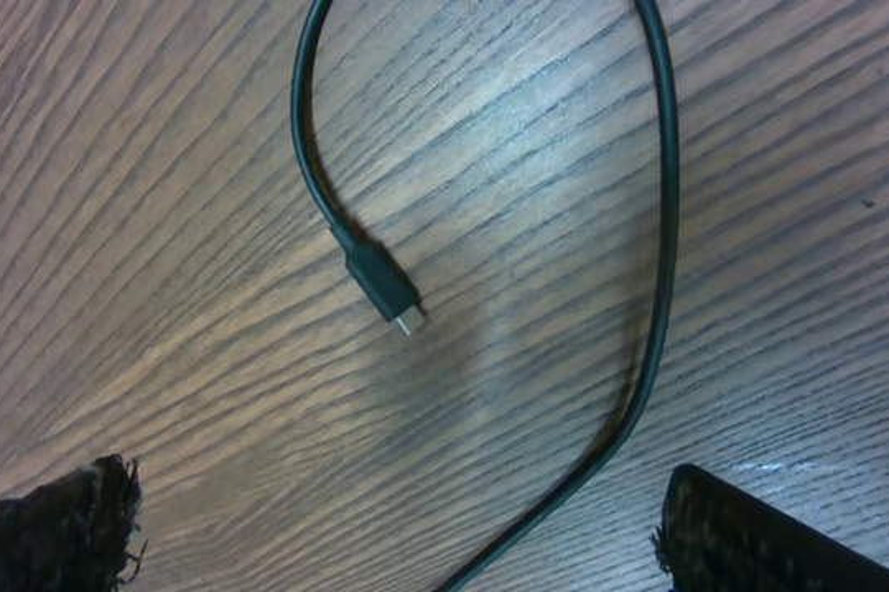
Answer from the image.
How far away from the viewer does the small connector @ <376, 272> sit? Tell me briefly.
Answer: Maybe 16.6 cm.
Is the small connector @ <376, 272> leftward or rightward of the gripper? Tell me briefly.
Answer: left
